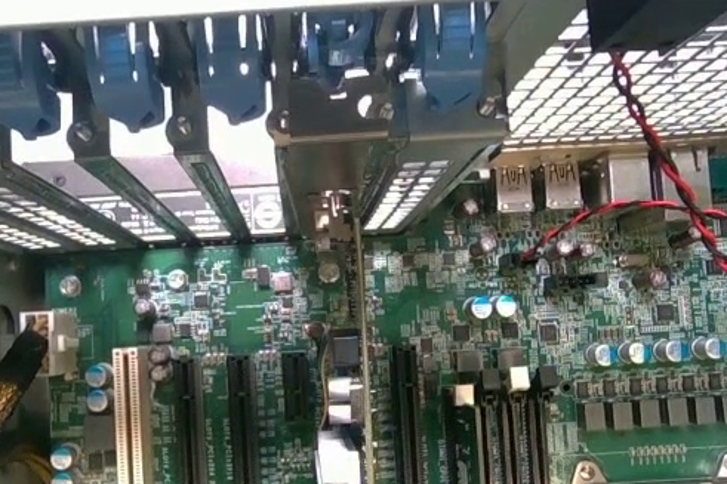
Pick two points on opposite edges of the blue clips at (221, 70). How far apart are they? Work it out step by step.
Actual span ≈ 1.2 cm
Edges: (200, 74), (261, 65)
Apparent span = √((261 − 200)² + (74 − 65)²) = 62 px
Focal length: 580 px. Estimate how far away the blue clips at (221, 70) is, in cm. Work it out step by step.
Depth = focal length × actual span ÷ apparent span = 580 × 1.2 ÷ 62 = 11.2 cm
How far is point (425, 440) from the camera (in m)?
0.222
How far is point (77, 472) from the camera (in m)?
0.217
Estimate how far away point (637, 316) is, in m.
0.224
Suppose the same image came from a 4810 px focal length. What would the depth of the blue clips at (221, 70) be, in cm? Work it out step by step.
Depth = focal length × actual span ÷ apparent span = 4810 × 1.2 ÷ 62 = 93.1 cm
